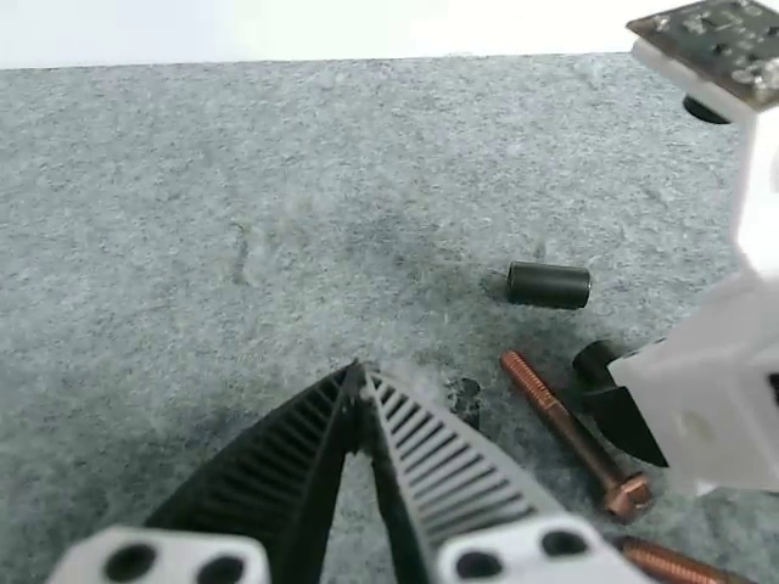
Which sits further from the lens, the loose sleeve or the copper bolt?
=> The loose sleeve.
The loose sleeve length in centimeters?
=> 3.5 cm.
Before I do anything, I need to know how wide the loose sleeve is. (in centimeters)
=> 1.8 cm.
